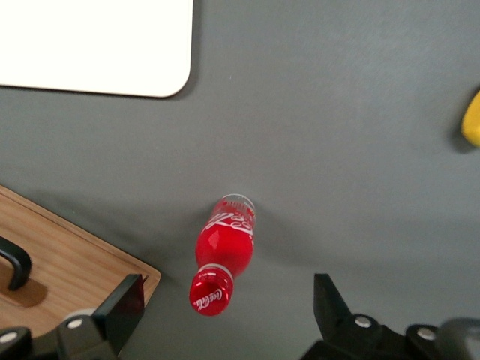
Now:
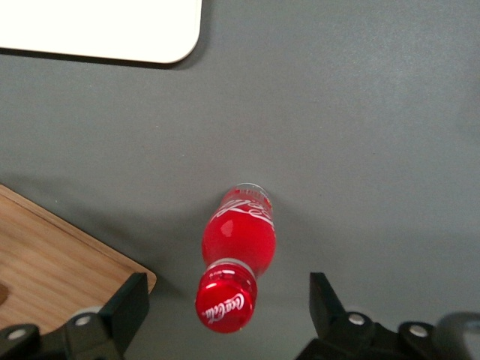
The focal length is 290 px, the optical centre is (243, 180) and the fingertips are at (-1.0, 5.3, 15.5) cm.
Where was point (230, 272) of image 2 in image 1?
[213, 274]
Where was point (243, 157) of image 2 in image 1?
[230, 173]
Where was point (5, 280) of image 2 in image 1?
[43, 281]
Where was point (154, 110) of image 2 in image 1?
[153, 134]
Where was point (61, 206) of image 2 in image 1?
[78, 216]
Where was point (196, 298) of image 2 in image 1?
[190, 292]
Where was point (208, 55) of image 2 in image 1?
[198, 88]
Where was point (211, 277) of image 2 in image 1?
[199, 278]
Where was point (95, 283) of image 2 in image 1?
[110, 280]
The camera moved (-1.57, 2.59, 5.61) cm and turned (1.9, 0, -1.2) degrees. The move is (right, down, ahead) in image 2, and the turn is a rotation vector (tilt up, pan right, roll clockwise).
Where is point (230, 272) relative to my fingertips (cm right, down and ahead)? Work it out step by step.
Same point in image 1: (213, 274)
Lens distortion: small
Without the rotation = (213, 274) rotated by (-1.9, 0, 1.2) degrees = (211, 284)
Disparity in x = 211 − 230 = -19 px
Pixels from centre = 211 − 243 = -32 px
Depth = (focal length × move right − pixels from centre × move ahead) ÷ disparity = (290 × (-1.57) − (-32) × 5.61) ÷ (-19) = (-455.3 − (-179.52)) ÷ (-19) = -275.78 ÷ (-19) = 14.5 cm
Right of the camera = (x − centre x) × depth ÷ focal length = (230 − 243) × 14.5 ÷ 290 = -0.7 cm
Down from the camera = (y − centre y) × depth ÷ focal length = (272 − 180) × 14.5 ÷ 290 = 4.6 cm
From the fingertips = (right, down, depth) − fingertips = (-0.7, 4.6, 14.5) − (-1.0, 5.3, 15.5) = (0.3, -0.7, -1.0) cm
If I closed now, would that point be between the fingertips? yes
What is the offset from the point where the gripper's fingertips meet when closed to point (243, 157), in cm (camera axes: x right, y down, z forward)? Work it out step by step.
Same point in image 1: (230, 173)
Lens distortion: small
Without the rotation = (230, 173) rotated by (-1.9, 0, 1.2) degrees = (230, 182)
Disparity in y = 182 − 157 = 25 px
Pixels from centre = 182 − 180 = 2 px
Depth = (focal length × move down − pixels from centre × move ahead) ÷ disparity = (290 × 2.59 − 2 × 5.61) ÷ 25 = (751.1 − 11.22) ÷ 25 = 739.88 ÷ 25 = 29.6 cm
Right of the camera = (x − centre x) × depth ÷ focal length = (243 − 243) × 29.6 ÷ 290 = 0.0 cm
Down from the camera = (y − centre y) × depth ÷ focal length = (157 − 180) × 29.6 ÷ 290 = -2.3 cm
From the fingertips = (right, down, depth) − fingertips = (0.0, -2.3, 29.6) − (-1.0, 5.3, 15.5) = (1.0, -7.6, 14.1) cm
If I closed now, would that point be between the fingertips? no
